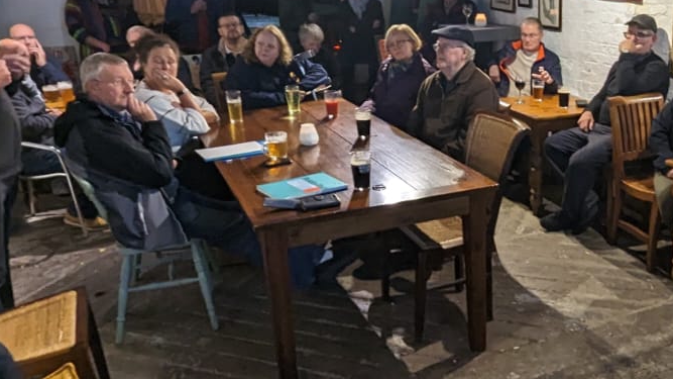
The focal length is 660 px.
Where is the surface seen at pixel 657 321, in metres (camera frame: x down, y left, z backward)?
(0.66, -1.59, -3.00)

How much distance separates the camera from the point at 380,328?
3210mm

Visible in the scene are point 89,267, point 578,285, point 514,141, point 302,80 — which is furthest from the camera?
point 302,80

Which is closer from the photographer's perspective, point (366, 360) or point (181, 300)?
point (366, 360)

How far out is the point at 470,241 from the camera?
2776 mm

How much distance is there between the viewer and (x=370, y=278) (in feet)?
12.1

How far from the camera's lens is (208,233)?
3.39 metres

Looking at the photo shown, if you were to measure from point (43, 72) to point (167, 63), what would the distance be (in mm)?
2299

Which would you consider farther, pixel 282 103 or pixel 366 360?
pixel 282 103

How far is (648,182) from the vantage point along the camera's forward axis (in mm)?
3707

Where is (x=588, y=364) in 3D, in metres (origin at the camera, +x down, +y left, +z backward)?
(0.77, -1.12, -2.75)

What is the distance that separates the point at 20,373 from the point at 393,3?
6.82 m

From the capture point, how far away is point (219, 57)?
5.48m

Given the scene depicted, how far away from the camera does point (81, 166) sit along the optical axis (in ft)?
9.73

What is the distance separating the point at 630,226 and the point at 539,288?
2.75 feet

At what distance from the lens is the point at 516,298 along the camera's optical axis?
11.0 ft

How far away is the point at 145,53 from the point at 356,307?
1.74m

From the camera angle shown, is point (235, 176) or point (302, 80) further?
point (302, 80)

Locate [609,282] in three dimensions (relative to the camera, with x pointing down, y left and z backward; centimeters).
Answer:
(52, -153, -344)

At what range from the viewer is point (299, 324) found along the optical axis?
131 inches

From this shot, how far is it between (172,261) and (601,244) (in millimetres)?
2538

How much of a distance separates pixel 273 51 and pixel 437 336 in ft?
8.35

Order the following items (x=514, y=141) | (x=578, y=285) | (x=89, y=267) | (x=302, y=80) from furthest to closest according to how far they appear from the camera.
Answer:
(x=302, y=80) → (x=89, y=267) → (x=578, y=285) → (x=514, y=141)
